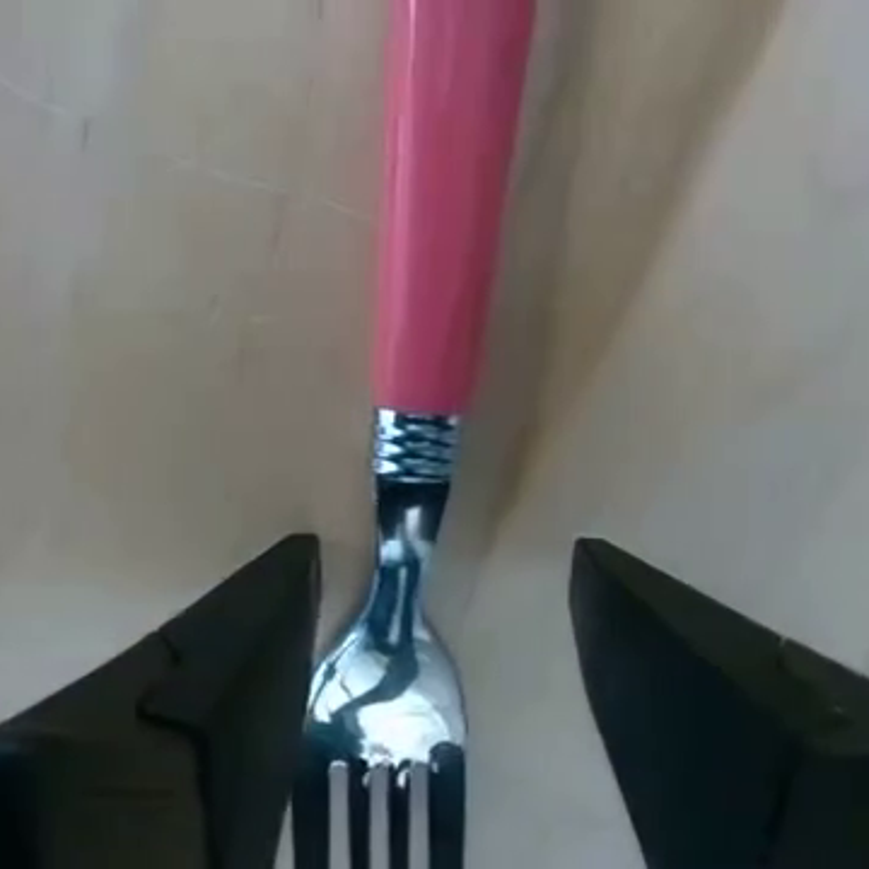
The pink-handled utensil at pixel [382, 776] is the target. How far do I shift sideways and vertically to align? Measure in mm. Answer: Left by 10 millimetres; down by 25 millimetres
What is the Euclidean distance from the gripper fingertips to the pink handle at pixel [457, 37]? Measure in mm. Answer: 67 millimetres
